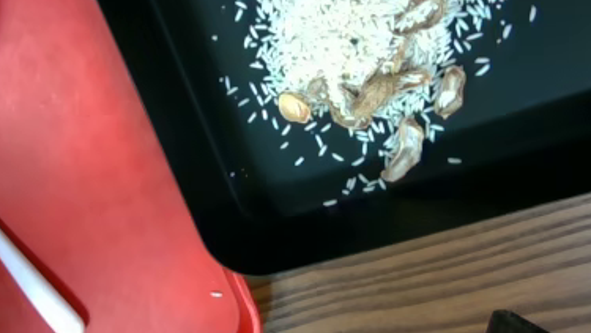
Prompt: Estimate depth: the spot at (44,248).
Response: 29.8 cm

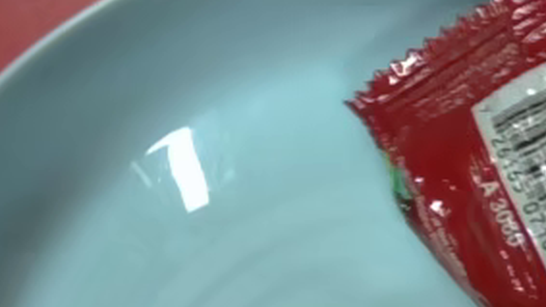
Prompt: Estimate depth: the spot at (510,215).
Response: 7.8 cm

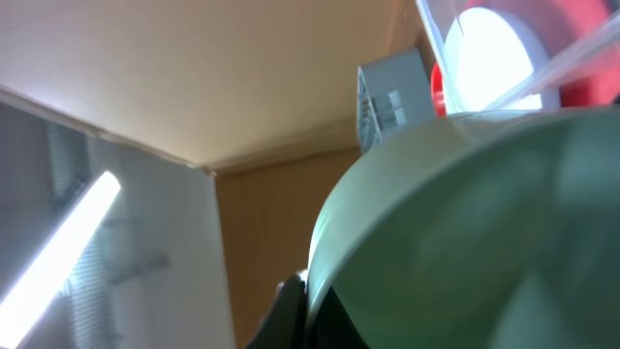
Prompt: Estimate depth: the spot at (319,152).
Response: 126.4 cm

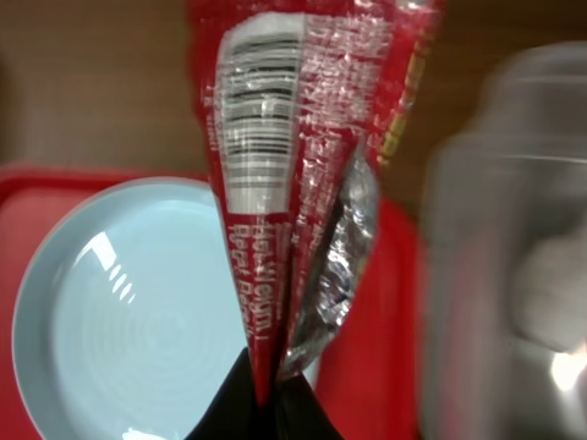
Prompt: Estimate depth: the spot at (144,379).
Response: 24.1 cm

